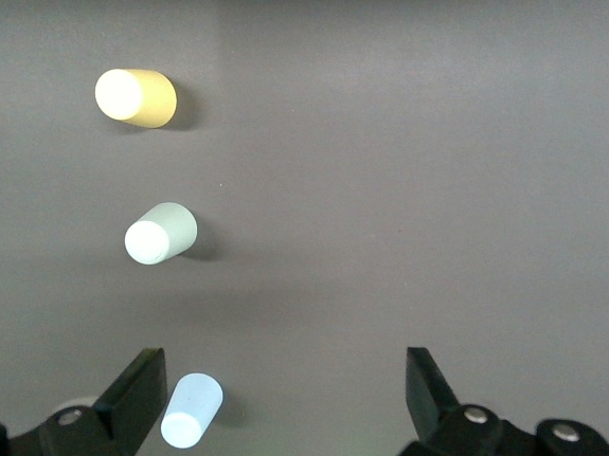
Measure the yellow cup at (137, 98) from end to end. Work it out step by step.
Physical span ≈ 10.1 cm
Opposite edges: (95, 98), (176, 98)
Apparent span = 176 - 95 = 81 px
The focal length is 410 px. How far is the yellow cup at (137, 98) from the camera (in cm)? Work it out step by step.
Distance from the camera = focal length · physical span / apparent span = 410 · 10.1 / 81 = 51.1 cm
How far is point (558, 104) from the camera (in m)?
0.527
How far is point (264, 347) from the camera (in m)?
0.620
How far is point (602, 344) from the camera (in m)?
0.594
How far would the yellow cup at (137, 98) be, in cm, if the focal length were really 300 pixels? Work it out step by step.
Distance from the camera = focal length · physical span / apparent span = 300 · 10.1 / 81 = 37.4 cm
